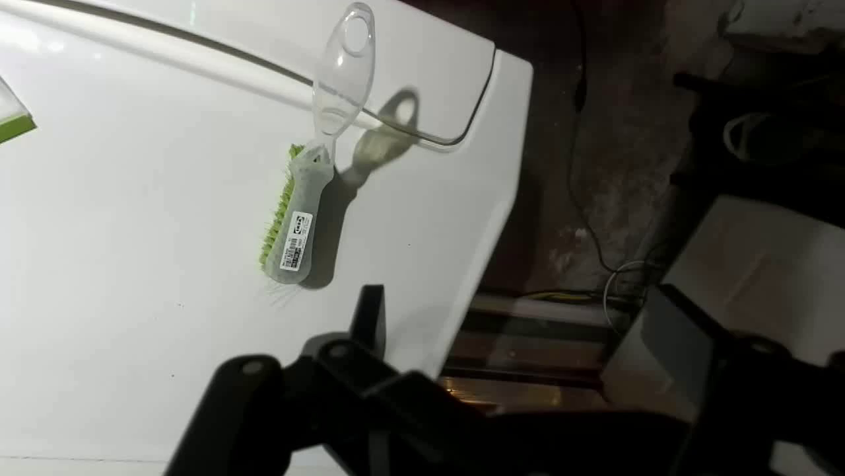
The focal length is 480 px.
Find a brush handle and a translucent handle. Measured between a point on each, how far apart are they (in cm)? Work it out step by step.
Brush handle: pixel (286, 265), depth ≈ 48.9 cm
Translucent handle: pixel (347, 61), depth ≈ 47.0 cm
Gap in the image plane ≈ 20.9 cm
Depth gap = 48.9 − 47.0 = 1.9 cm
Straight-line distance = √(gap in the image plane² + depth gap²) = √(20.9² + 1.9²) = 21.0 cm
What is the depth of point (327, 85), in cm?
46.0
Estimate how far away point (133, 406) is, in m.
0.535
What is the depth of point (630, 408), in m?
1.780
